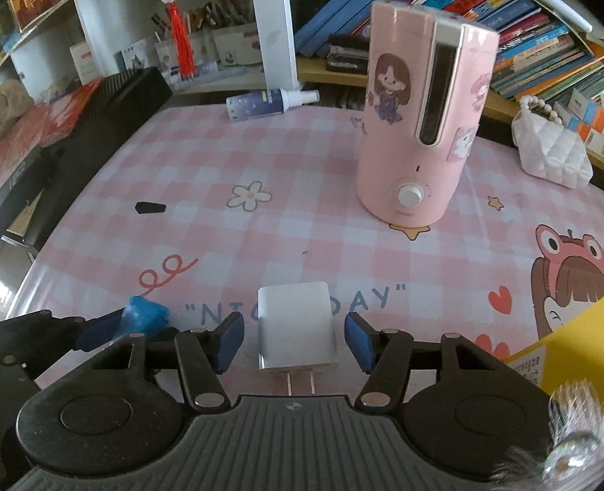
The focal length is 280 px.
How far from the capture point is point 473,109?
12.8cm

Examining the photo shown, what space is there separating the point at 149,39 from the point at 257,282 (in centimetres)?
65.0

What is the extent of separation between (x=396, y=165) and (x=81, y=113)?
1.599ft

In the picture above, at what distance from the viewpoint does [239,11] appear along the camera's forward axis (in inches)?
15.71

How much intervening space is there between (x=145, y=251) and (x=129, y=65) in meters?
0.53

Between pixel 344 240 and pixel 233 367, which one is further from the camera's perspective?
pixel 344 240

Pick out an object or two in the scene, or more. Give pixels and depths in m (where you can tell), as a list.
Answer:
- spray bottle (264, 103): 0.318 m
- yellow box (566, 339)
- pink humidifier (415, 113): 0.138 m
- blue wad (144, 319): 0.150 m
- charger (294, 324): 0.156 m

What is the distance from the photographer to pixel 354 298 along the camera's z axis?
0.621 ft

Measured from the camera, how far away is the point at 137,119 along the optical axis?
36.7 cm

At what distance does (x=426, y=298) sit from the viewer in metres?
0.18

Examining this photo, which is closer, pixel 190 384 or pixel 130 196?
pixel 190 384

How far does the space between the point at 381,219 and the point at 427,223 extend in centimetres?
3.9

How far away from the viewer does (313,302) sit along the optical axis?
16.2 cm

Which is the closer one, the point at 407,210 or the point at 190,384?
the point at 190,384

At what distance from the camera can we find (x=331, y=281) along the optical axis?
0.20 metres

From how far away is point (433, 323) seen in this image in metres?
0.17

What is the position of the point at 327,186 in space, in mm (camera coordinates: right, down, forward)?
(32, -59, 253)

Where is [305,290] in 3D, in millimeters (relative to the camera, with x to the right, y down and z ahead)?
(8, 23, 167)
